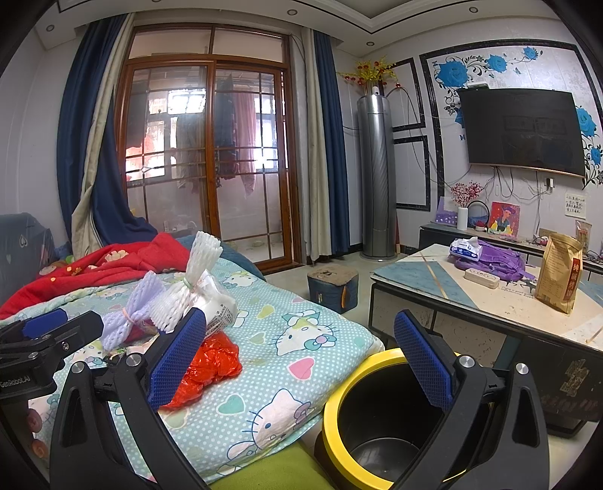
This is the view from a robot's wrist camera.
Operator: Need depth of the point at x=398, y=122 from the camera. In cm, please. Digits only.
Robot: 216.0
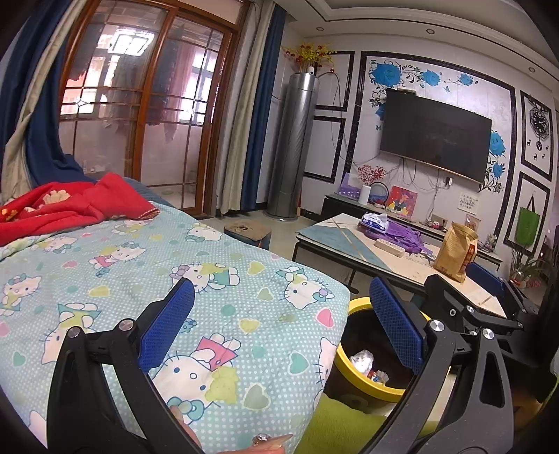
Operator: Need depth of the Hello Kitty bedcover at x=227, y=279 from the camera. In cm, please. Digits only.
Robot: 35.0
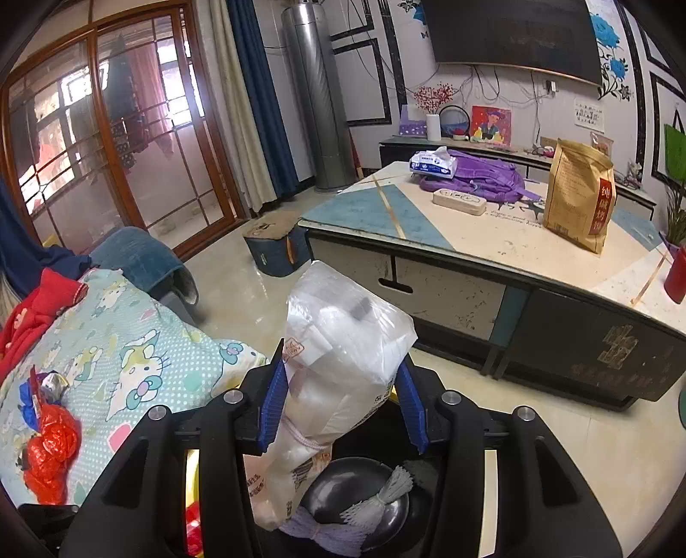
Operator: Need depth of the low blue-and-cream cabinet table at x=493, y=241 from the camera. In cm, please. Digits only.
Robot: 52.9
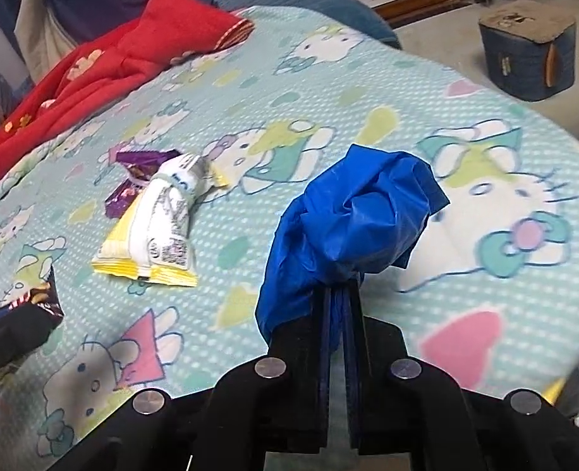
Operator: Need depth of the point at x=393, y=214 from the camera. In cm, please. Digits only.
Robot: 10.2
